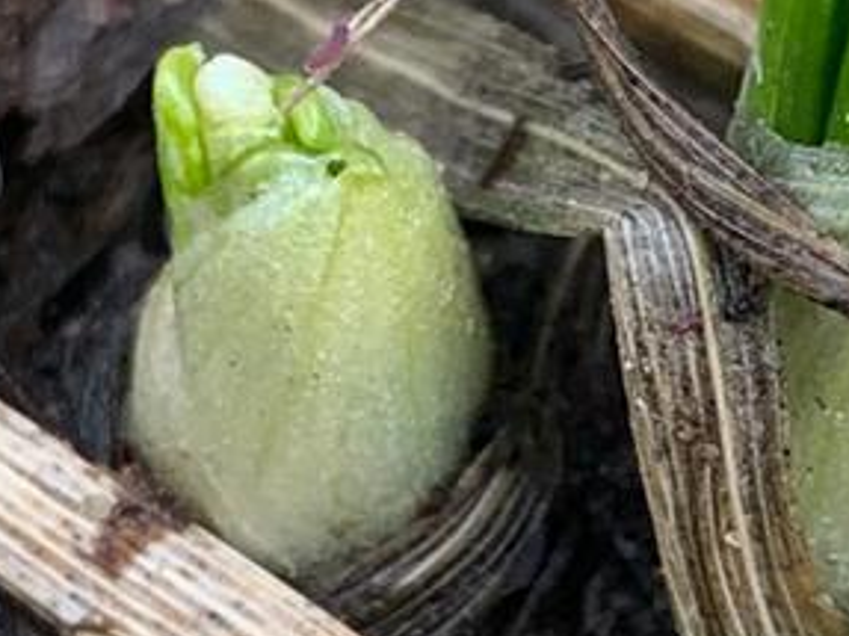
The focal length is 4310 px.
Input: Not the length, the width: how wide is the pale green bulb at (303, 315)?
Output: About 1.6 cm.
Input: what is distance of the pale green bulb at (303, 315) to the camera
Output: About 19.2 cm.
